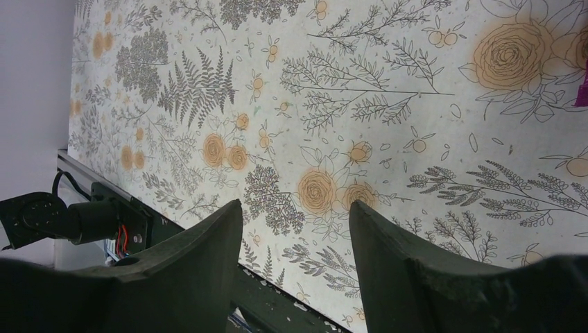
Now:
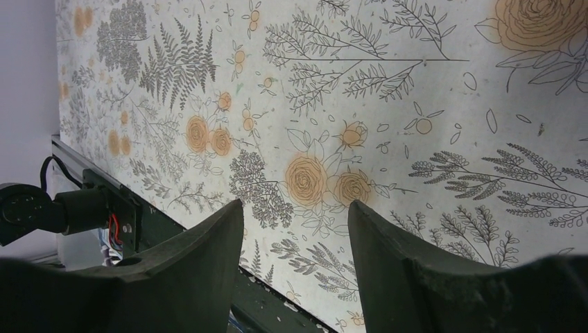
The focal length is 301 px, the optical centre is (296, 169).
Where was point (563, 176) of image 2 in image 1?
[528, 186]
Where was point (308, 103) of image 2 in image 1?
[320, 125]
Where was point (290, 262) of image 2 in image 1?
[301, 265]
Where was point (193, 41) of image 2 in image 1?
[213, 68]
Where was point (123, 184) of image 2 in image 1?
[134, 196]
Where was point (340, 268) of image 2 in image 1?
[347, 268]
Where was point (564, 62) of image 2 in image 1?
[525, 98]
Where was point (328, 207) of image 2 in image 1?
[337, 214]
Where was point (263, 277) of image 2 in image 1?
[274, 280]
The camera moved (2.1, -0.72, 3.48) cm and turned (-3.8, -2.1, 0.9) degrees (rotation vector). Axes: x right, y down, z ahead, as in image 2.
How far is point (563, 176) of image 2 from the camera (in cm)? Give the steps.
Same point in image 1: (528, 186)
Lens distortion: small
With the camera's turn undone = (528, 186) rotated by (3.8, 2.1, -0.9) degrees = (546, 162)
Shift in x = 546 - 563 = -17 px
Pixels from centre = 546 - 296 = 250 px
Depth = (focal length * move right - pixels from centre * move ahead) / shift = (301 * 2.1 - 250 * 3.48) / (-17) = (632.1 - 870) / (-17) = -237.9 / (-17) = 14.0 cm
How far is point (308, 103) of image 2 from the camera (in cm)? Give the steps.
Same point in image 1: (320, 125)
Lens distortion: small
With the camera's turn undone = (320, 125) rotated by (3.8, 2.1, -0.9) degrees = (331, 104)
Shift in x = 331 - 308 = 23 px
Pixels from centre = 331 - 296 = 35 px
Depth = (focal length * move right - pixels from centre * move ahead) / shift = (301 * 2.1 - 35 * 3.48) / 23 = (632.1 - 121.8) / 23 = 510.3 / 23 = 22.2 cm
